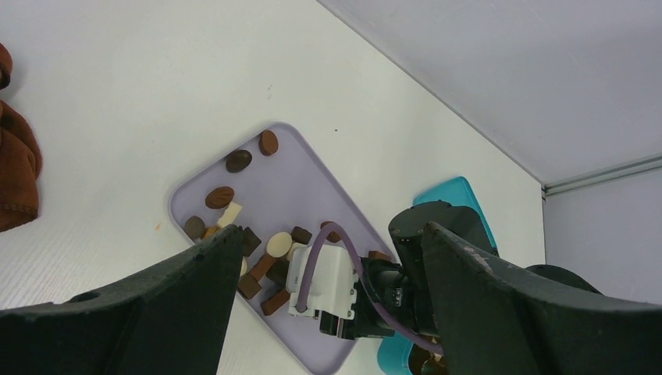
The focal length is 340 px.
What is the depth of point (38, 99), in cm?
34.4
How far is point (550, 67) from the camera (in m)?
0.664
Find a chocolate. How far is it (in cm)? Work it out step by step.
Location: (240, 158)
Endpoints: (226, 167), (249, 152)
Size in pixels = sqrt((249 - 226)**2 + (167 - 152)**2) = 27 px
True size ~ 3.5 cm
Distance = focal length * true size / size in pixels = 340 * 3.5 / 27 = 44.1 cm
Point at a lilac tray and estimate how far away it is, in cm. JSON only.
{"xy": [290, 194], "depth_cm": 47.6}
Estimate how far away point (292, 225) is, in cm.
46.4
